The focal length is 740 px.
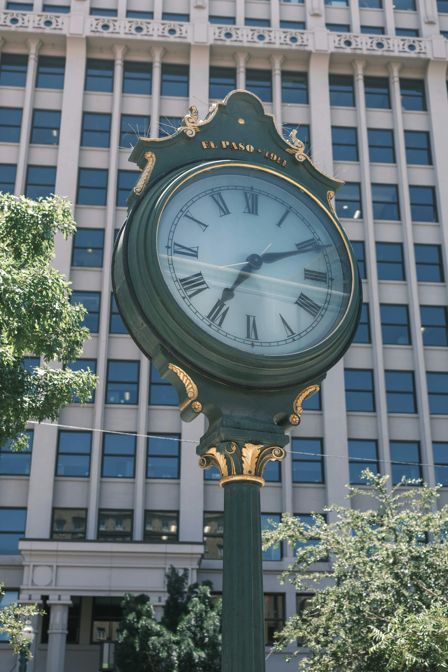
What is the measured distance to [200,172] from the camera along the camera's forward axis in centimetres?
465

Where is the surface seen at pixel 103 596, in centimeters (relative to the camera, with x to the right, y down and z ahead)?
(-403, 871, 2484)

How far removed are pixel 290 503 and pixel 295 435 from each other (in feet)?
8.64

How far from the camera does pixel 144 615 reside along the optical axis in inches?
760

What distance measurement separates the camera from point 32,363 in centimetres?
2802

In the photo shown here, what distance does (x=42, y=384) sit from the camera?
1117 centimetres

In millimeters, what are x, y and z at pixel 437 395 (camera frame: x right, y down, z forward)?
(8516, 2378, 29672)

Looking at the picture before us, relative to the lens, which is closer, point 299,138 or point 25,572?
point 25,572

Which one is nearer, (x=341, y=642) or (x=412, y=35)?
(x=341, y=642)

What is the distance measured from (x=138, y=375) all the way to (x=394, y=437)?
1018 cm

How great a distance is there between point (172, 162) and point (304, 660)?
11604mm

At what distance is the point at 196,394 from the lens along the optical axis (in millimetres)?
4109

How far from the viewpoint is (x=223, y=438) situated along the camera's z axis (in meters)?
4.10

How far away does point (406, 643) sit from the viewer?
7.85m

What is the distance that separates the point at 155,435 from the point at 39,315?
1931cm

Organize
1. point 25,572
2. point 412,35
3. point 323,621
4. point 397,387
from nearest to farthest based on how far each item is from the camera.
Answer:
point 323,621 → point 25,572 → point 397,387 → point 412,35

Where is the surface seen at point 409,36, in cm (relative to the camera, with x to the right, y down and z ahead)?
(870, -1402, 3478)

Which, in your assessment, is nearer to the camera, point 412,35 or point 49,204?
point 49,204

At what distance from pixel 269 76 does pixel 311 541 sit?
20.7 m

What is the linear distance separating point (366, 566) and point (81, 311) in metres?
6.83

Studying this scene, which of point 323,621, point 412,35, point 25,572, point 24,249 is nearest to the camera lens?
point 24,249

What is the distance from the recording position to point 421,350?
97.8ft

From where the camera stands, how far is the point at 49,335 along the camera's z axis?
10.6 m
